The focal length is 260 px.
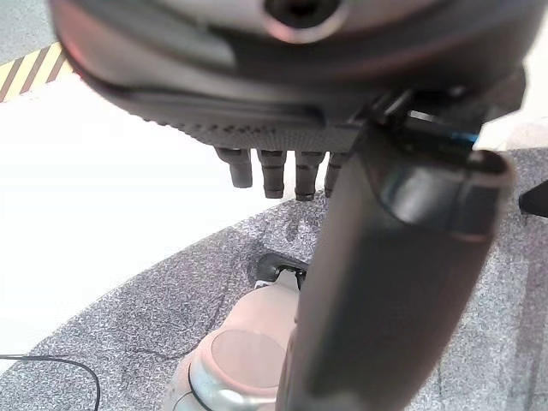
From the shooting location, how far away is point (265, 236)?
1.691ft

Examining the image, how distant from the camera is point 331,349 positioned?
0.247ft

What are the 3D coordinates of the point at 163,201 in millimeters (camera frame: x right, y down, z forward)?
(-243, -26, 517)

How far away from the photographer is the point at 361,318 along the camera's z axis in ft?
0.216

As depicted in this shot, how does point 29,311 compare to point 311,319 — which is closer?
point 311,319

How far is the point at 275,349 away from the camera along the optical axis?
199mm

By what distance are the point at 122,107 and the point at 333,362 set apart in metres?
0.085

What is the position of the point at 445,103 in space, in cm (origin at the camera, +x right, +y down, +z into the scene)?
(3.4, -2.4, 5.7)

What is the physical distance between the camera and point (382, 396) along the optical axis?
2.91 inches

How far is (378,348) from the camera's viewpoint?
2.65 inches

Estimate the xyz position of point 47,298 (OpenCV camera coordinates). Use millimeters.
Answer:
(-461, 161, 505)

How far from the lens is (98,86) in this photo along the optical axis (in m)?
0.052

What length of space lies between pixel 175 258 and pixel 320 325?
0.493 m

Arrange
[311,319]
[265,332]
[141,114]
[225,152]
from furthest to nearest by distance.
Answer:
[265,332] > [225,152] > [311,319] > [141,114]

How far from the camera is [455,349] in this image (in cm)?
50.8

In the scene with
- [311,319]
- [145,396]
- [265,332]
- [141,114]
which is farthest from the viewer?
[145,396]

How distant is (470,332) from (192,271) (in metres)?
0.552

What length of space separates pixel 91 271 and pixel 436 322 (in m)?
0.614

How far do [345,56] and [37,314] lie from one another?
706 millimetres

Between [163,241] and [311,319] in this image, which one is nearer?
[311,319]

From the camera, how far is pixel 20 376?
1.629 ft

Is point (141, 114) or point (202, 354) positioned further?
point (202, 354)
